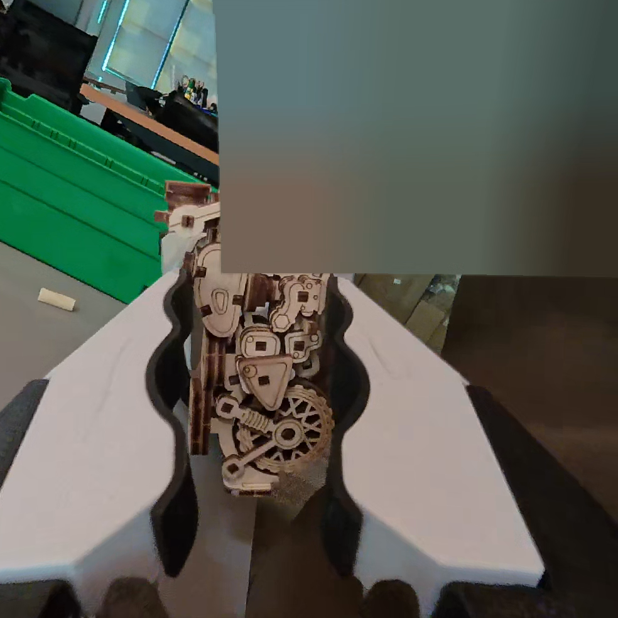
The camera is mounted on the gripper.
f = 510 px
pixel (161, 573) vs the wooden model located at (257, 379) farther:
the wooden model located at (257, 379)
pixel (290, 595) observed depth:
8.3 inches
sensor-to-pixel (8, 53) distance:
111.8 inches
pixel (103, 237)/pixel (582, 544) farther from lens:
pixel (103, 237)
